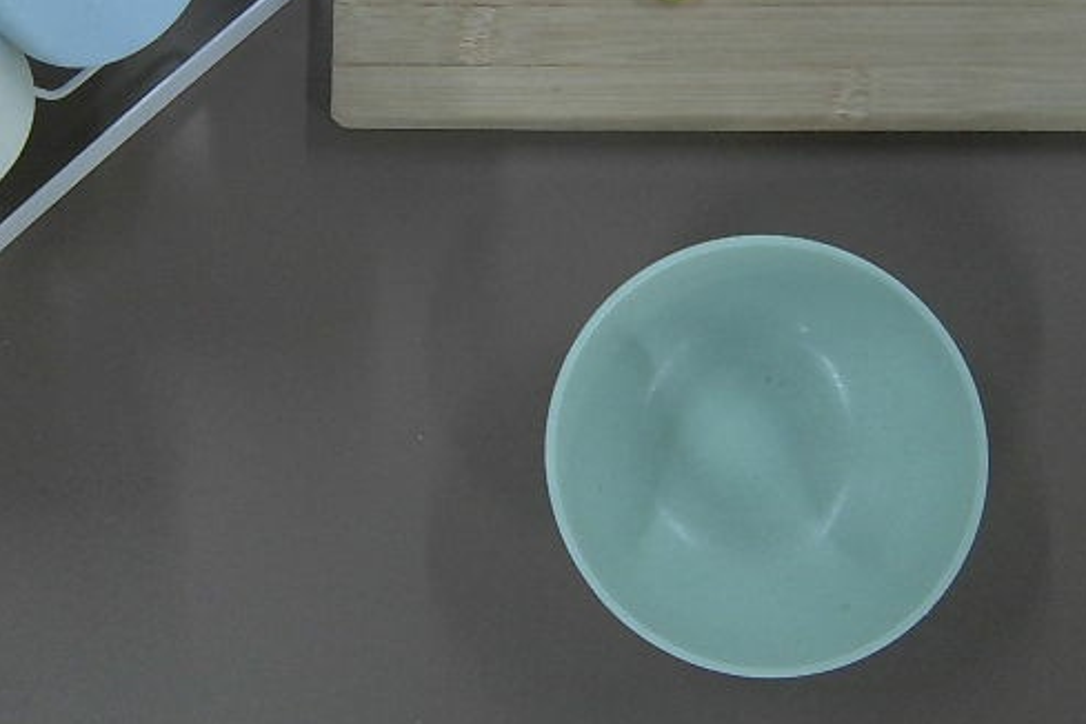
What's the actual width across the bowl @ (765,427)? 13.6 cm
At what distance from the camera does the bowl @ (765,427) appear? 37.6 cm
